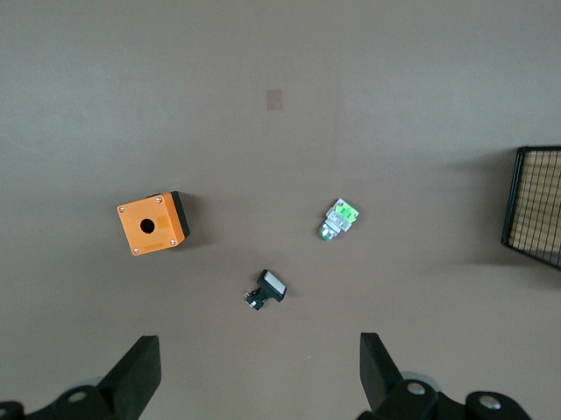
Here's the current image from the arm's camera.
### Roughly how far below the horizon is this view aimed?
80°

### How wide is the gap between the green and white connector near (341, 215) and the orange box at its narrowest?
20.3 cm

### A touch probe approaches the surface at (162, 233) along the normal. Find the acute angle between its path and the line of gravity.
1°

